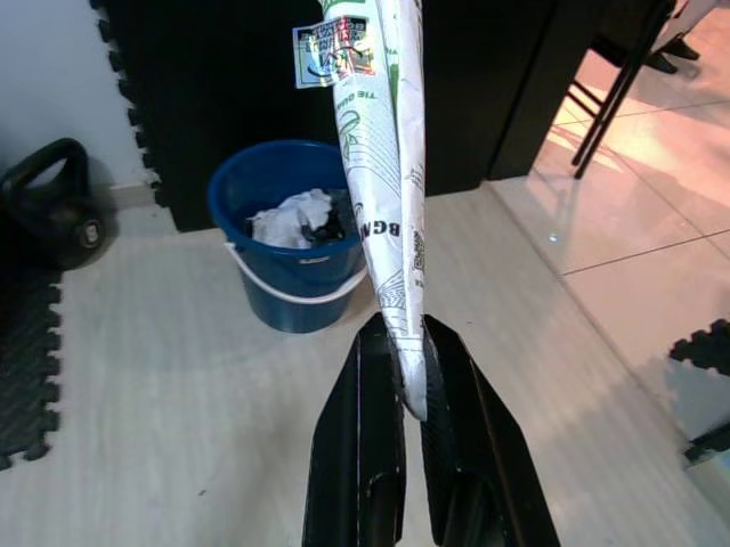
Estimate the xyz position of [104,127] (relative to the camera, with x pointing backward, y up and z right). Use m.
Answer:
(-0.975, 0.294, -0.550)

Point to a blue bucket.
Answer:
(292,245)

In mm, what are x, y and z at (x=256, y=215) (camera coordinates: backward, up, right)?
(-941, 102, -221)

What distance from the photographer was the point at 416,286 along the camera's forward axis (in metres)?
0.093

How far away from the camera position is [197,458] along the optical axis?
2.621 ft

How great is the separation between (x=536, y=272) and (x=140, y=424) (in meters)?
0.930

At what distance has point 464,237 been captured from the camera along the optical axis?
47.44 inches

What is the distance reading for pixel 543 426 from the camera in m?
0.902

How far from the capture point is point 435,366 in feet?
0.273

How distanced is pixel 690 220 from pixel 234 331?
1318 millimetres

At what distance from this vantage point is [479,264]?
45.29 inches

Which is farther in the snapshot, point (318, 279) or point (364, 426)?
point (318, 279)

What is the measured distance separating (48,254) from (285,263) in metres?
0.550

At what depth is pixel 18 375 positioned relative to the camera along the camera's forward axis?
831mm

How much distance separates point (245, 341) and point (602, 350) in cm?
77.8

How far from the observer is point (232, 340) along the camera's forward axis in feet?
3.098

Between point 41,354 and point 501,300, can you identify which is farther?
point 501,300

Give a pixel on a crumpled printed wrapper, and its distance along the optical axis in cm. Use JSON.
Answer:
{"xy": [383, 148], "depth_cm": 10.8}
